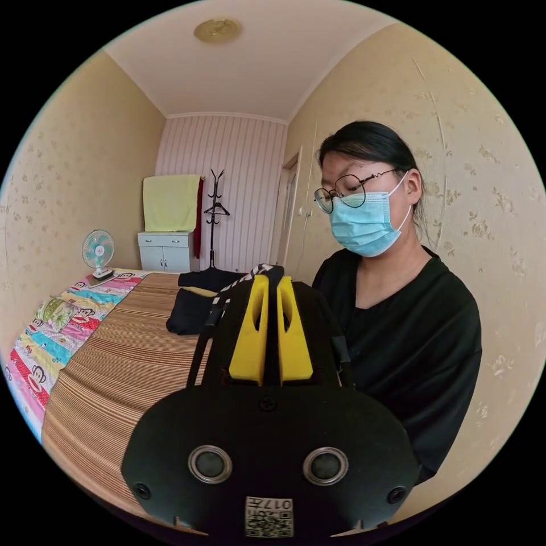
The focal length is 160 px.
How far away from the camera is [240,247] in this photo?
9.670 feet

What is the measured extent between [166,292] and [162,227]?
66.03 inches

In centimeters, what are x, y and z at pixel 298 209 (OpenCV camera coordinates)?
(29.1, -88.2, 190.3)

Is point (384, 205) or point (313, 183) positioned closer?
point (384, 205)

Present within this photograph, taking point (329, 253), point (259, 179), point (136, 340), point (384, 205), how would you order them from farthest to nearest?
1. point (259, 179)
2. point (329, 253)
3. point (136, 340)
4. point (384, 205)

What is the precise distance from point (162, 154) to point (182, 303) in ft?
9.771

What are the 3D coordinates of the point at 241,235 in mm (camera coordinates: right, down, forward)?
(-623, -823, 2869)

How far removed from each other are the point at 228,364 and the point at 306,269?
1679 mm

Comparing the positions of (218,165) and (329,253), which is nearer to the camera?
(329,253)

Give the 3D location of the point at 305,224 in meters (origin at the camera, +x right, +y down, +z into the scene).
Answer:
(0.335, -0.601, 1.689)

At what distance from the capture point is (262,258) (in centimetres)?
315.2

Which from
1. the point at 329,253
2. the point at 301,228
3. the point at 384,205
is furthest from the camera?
the point at 301,228

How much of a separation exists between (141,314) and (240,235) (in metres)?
2.275

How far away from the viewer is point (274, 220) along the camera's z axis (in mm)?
2963

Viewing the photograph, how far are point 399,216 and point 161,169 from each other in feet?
11.227

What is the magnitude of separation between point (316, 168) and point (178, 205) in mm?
2112

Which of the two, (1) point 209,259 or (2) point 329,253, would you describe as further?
(1) point 209,259

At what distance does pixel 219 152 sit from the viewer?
2208mm

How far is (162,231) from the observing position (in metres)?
2.210

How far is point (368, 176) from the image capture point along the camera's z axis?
191 mm

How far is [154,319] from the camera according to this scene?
2.863 ft

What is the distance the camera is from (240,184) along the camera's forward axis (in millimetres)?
2531

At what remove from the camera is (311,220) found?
1539 mm
